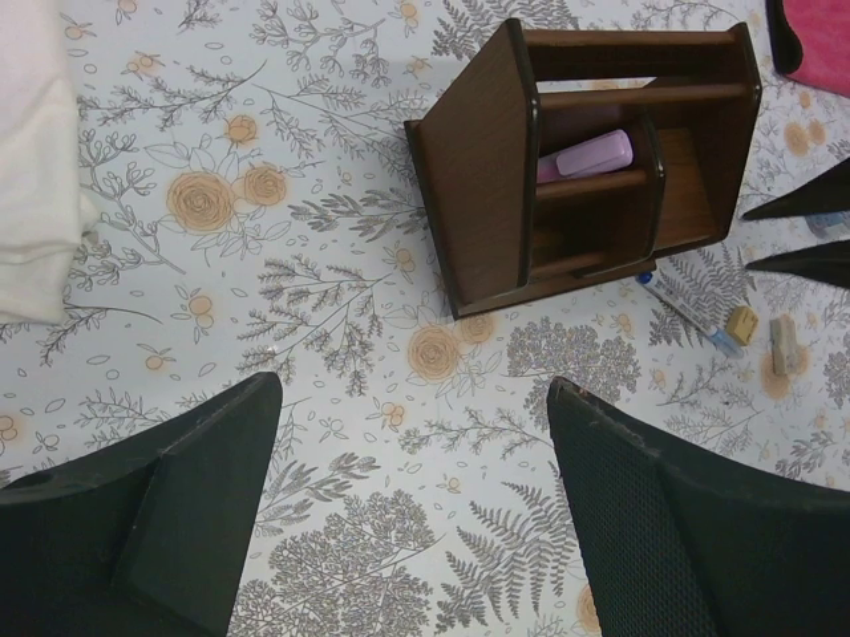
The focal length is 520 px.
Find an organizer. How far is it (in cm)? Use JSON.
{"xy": [518, 239], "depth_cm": 28.7}
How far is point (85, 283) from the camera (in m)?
0.295
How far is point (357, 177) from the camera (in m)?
0.365
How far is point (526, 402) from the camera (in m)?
0.396
